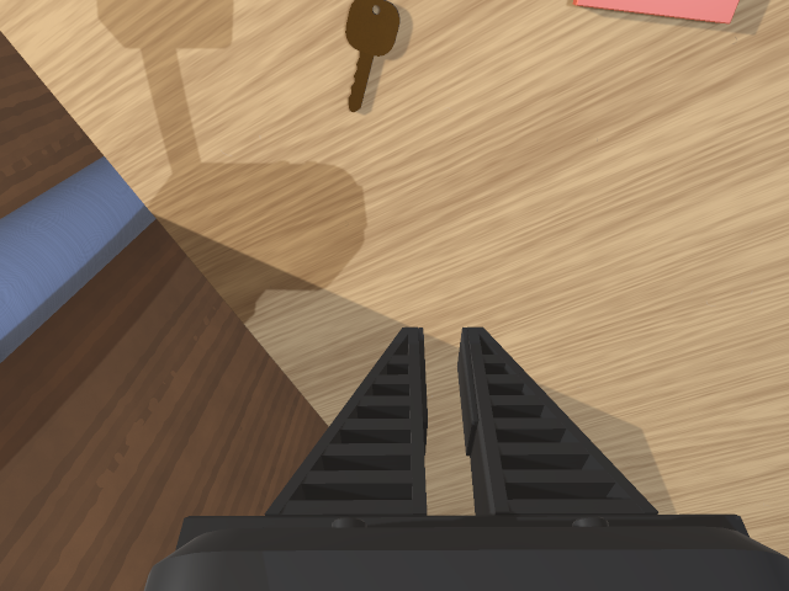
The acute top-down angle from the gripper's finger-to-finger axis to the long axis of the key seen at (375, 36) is 73°.
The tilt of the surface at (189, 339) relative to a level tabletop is 90°.
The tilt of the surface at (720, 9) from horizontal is 0°.
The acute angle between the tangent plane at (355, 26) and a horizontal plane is 0°.
